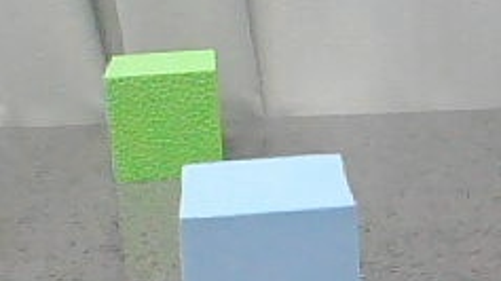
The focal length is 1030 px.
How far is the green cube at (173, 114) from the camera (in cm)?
55.2
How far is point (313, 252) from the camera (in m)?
0.34
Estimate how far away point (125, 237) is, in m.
0.50
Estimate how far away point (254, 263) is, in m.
0.34
